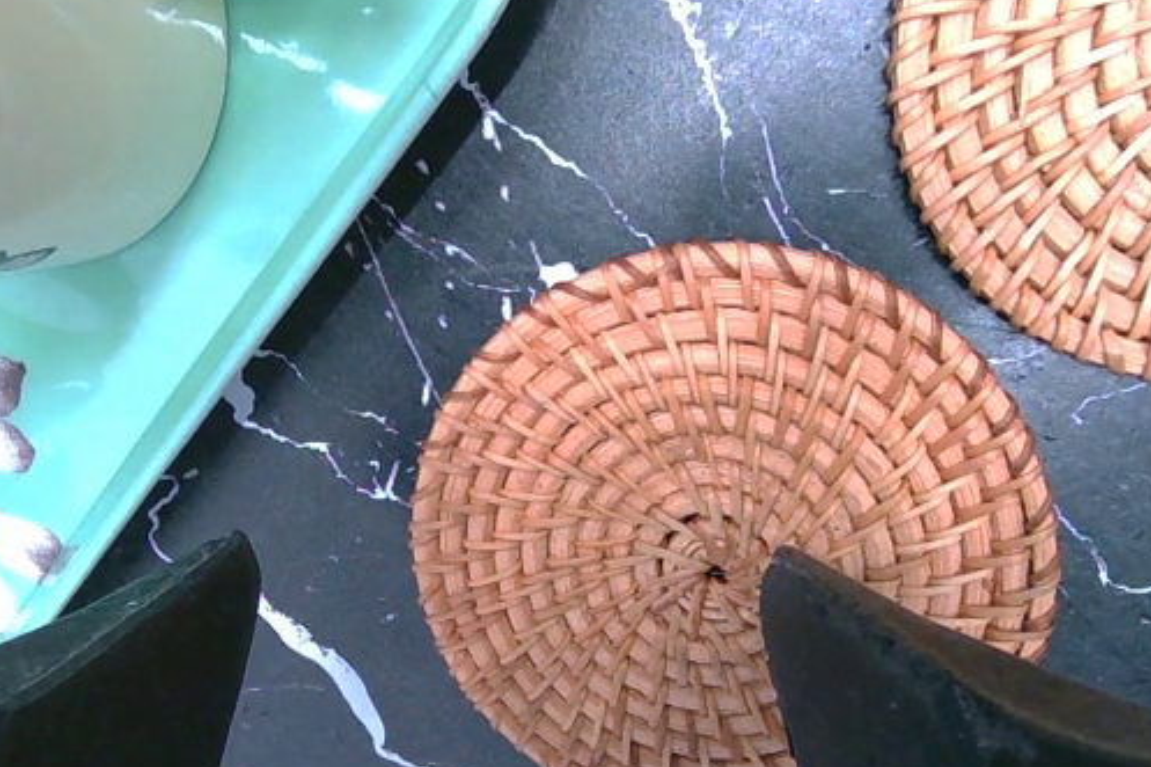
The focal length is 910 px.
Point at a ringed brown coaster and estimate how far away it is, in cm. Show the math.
Position in the image: (705, 406)
Endpoints: (477, 703), (967, 346)
Span in the image = sqrt((967 - 477)**2 + (703 - 346)**2) = 606 px
True span ~ 9.8 cm
Depth = focal length * true span / span in the image = 910 * 9.8 / 606 = 14.7 cm
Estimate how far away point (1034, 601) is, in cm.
13.3
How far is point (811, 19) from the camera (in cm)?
13.3
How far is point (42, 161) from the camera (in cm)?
12.1
